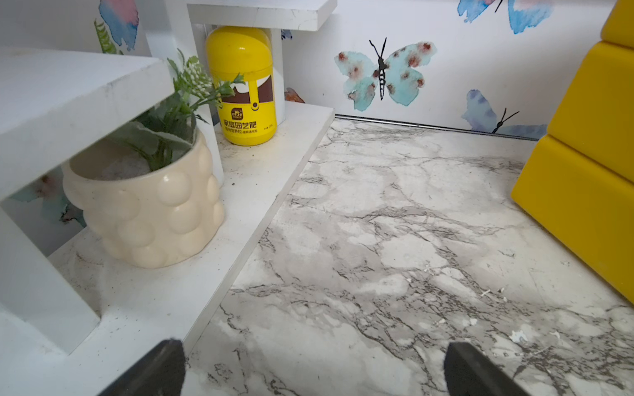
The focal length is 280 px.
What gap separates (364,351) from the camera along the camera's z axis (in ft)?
0.644

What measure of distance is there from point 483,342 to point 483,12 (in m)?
0.394

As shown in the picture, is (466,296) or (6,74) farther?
(466,296)

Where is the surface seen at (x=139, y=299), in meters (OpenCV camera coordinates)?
(-0.133, 0.071, 0.207)

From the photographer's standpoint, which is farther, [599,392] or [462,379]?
[599,392]

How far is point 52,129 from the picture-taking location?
102 mm

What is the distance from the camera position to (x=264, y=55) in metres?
0.312

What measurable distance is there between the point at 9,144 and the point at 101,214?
0.366ft

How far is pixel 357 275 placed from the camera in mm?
240

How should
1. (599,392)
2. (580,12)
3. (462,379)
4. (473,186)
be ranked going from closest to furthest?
(462,379) → (599,392) → (473,186) → (580,12)

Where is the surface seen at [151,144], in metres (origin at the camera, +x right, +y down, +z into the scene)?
(-0.125, -0.038, 0.209)

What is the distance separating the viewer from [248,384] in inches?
7.15

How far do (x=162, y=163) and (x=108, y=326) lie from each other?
0.116 metres

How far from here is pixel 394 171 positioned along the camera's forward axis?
1.162 ft

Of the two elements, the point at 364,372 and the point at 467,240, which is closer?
the point at 364,372

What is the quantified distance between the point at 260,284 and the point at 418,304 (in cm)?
12.8

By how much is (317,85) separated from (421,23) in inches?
7.08

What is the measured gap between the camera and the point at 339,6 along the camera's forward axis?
0.411 meters

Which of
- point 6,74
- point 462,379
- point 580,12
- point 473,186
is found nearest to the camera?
point 462,379

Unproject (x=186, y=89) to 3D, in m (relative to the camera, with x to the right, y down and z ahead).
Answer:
(-0.102, -0.080, 0.216)

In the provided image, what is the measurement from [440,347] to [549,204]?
180 millimetres

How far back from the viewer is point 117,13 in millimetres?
310

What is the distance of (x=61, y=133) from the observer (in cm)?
10.5
